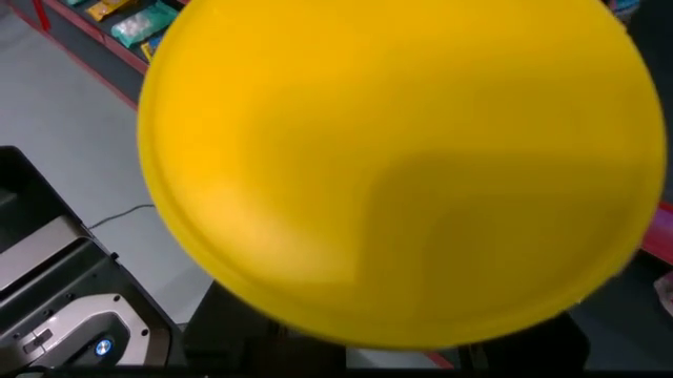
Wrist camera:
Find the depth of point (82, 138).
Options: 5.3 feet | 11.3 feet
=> 5.3 feet
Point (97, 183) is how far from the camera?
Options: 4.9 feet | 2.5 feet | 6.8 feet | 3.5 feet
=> 4.9 feet
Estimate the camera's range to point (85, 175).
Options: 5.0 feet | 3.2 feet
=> 5.0 feet
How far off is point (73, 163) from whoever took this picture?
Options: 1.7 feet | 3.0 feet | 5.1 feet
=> 5.1 feet
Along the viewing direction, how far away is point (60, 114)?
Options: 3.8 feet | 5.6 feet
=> 5.6 feet
